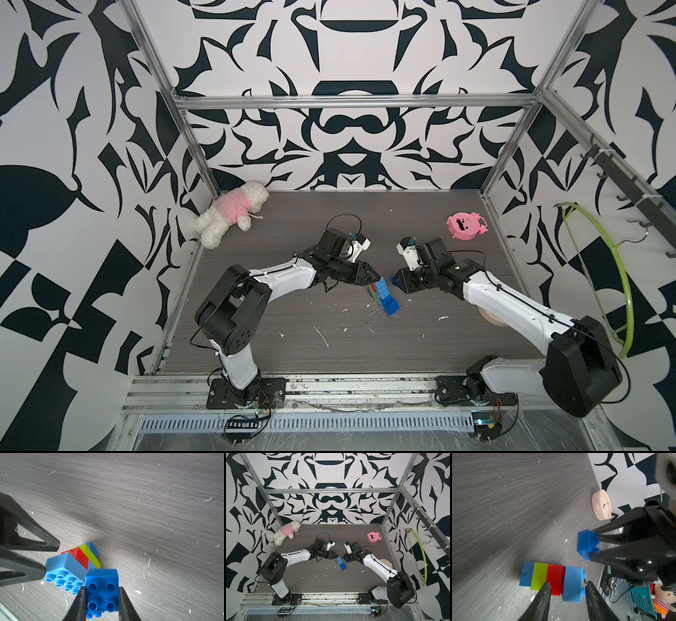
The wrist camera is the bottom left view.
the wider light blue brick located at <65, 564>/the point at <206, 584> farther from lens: the point at <206, 584>
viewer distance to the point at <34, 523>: 10 cm
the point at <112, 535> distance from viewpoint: 20 cm
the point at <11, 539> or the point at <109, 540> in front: the point at <11, 539>
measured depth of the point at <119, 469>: 20 cm
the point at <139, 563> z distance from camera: 18 cm
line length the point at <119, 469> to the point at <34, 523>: 19 cm
